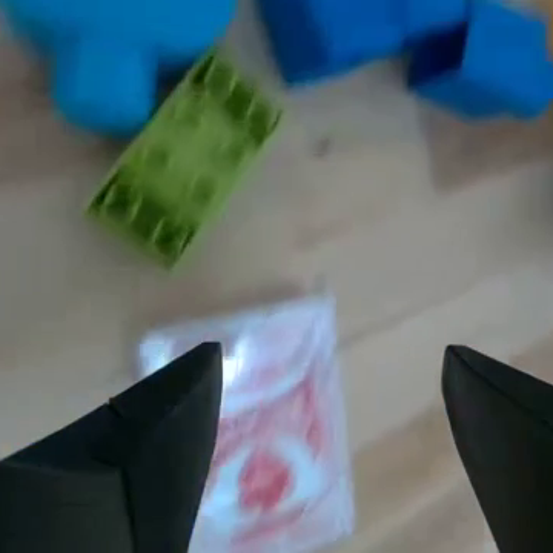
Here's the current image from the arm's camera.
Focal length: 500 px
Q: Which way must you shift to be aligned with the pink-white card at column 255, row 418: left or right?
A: Left, as far as I can tell.
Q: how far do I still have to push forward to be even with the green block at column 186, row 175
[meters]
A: Something like 0.055m.
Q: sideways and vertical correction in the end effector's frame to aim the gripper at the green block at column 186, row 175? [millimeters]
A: The gripper should go 41mm to the left and 32mm up.
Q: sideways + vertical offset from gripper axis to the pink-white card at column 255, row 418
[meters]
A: You'd move 0.023m to the left and 0.060m down.
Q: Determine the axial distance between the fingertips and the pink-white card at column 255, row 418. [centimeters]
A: Estimated 6.3cm.
